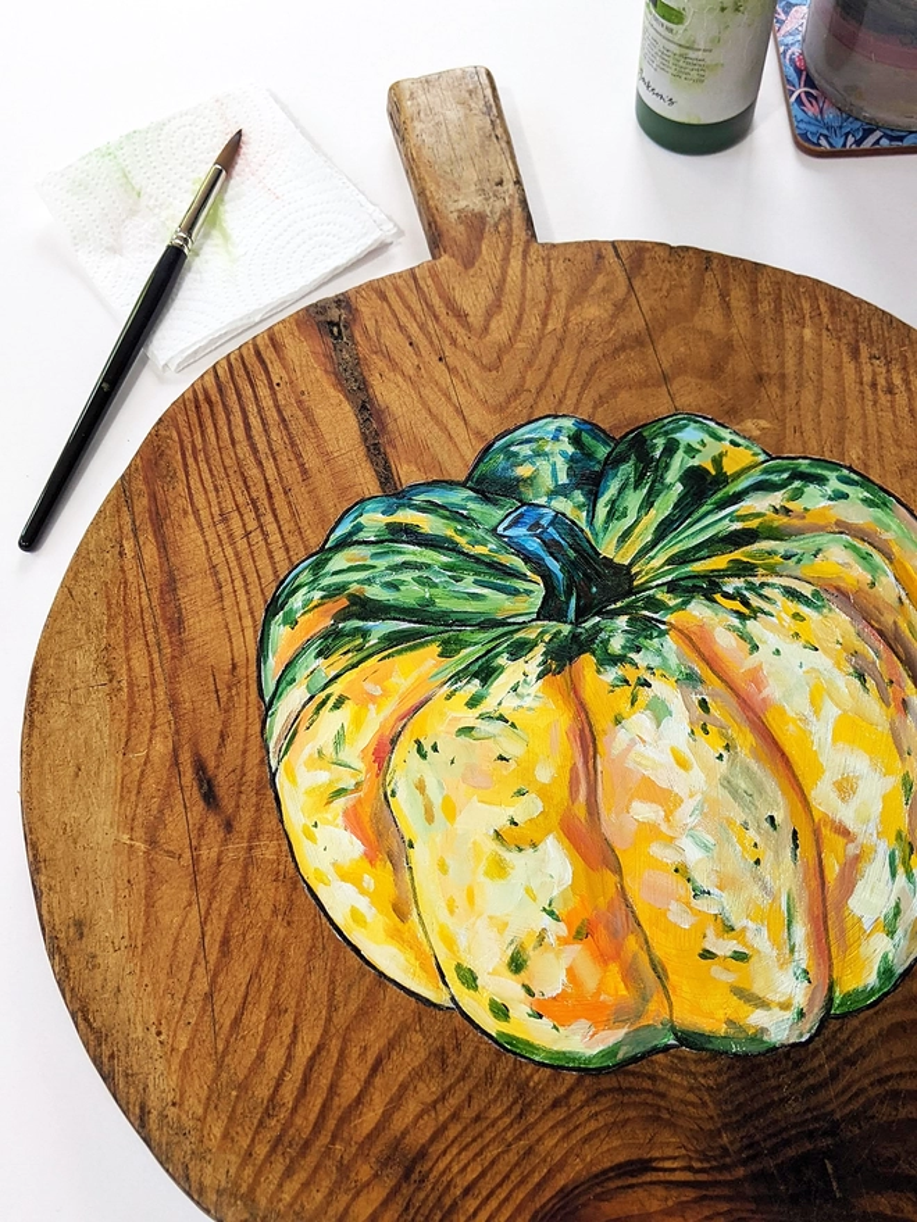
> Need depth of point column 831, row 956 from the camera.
0.543 m
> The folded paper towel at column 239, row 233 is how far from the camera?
0.698 m
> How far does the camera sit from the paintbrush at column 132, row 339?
0.679 m
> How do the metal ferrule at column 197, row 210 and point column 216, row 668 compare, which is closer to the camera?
point column 216, row 668
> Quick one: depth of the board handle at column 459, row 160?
0.660 m
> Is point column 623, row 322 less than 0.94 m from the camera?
yes
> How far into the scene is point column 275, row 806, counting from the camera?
0.569 m
